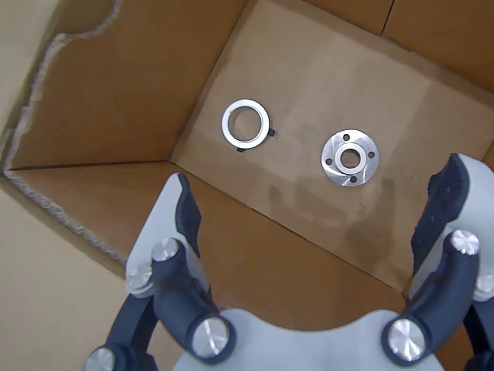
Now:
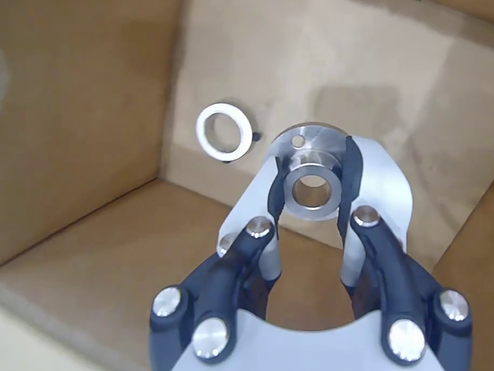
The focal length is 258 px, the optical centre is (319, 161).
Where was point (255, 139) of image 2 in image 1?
[270, 134]
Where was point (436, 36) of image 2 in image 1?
[419, 78]
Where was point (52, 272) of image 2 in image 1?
[76, 187]
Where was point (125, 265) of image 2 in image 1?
[140, 202]
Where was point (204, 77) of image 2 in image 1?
[238, 81]
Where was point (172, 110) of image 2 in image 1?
[202, 103]
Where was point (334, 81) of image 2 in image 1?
[341, 99]
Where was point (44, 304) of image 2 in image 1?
[66, 204]
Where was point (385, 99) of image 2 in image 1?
[379, 118]
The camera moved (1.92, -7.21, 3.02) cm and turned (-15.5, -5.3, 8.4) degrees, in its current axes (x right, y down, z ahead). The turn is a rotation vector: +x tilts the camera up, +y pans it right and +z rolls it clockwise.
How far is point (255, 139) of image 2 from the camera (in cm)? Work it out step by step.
In image 1: (270, 134)
Lens distortion: small
Corrected for the turn = (270, 134) rotated by (15.5, 5.3, -8.4) degrees = (283, 67)
Shift in y = 67 - 139 = -72 px
Pixels from centre = 67 - 161 = -94 px
Depth = (focal length * move down - pixels from centre * move ahead) / shift = (258 * (-7.21) - (-94) * 3.02) / (-72) = (-1860.18 - (-283.88)) / (-72) = -1576.3 / (-72) = 21.9 cm
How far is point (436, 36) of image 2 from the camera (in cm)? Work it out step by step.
In image 1: (419, 78)
Lens distortion: too large to triangulate
Estimated depth: about 18.2 cm
